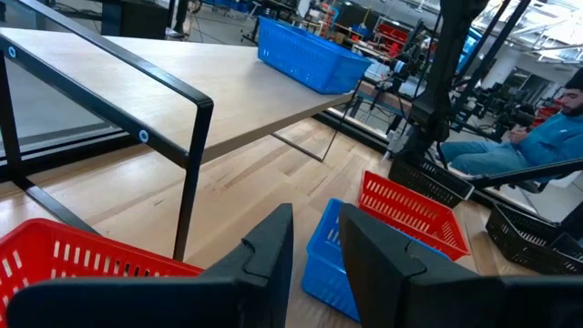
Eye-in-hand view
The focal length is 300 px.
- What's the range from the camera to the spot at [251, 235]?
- The depth is 7.7 cm.
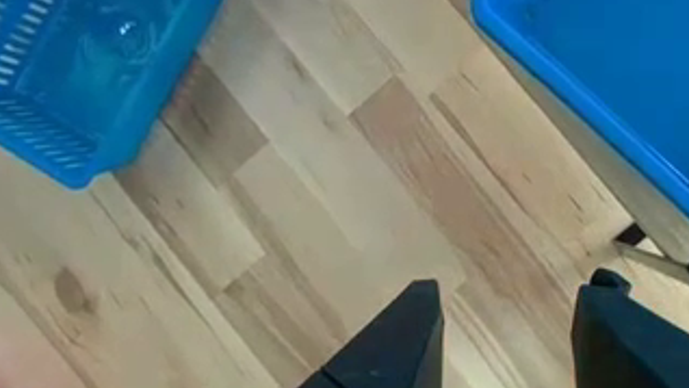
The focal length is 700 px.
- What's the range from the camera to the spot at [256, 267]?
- The depth is 42.6 cm.
